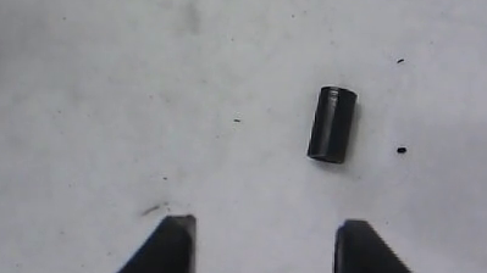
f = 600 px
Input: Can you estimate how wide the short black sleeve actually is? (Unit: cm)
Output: 1.8cm
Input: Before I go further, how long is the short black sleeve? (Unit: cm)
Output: 3.5cm
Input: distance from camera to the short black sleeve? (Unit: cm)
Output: 28.0cm
